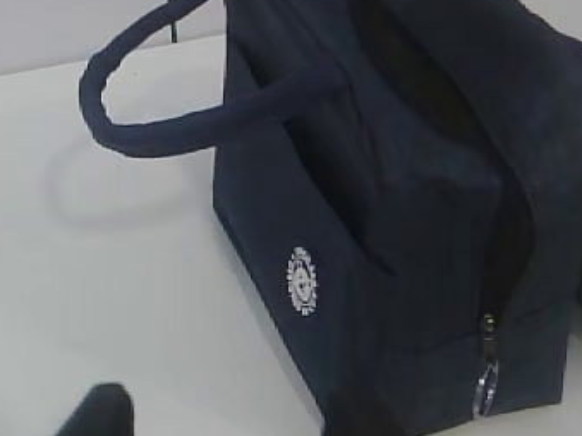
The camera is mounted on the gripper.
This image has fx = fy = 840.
<question>Give the depth of the spot at (76, 2) relative to the camera. Give it in centimeters.</question>
<answer>66.1cm</answer>
<question>The spot at (490, 260) is less than 50cm from camera, true?</question>
<answer>yes</answer>
<question>Guess how far the spot at (339, 103) is from the lens. Give it in centimeters.</question>
<answer>35.9cm</answer>
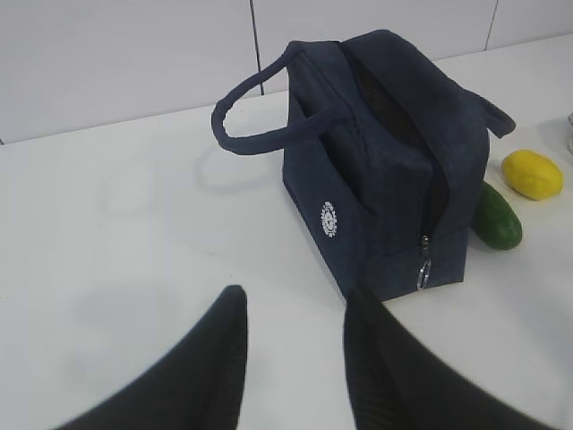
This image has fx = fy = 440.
<question>Give the depth of the spot at (277, 300) relative to the camera. Give it in centimeters.</question>
<answer>44.8cm</answer>
<question>The spot at (406, 141) is less than 60cm from camera, true?</question>
<answer>yes</answer>
<question>Guess how far the spot at (294, 291) is from the lens. Give it in centimeters.</question>
<answer>45.4cm</answer>
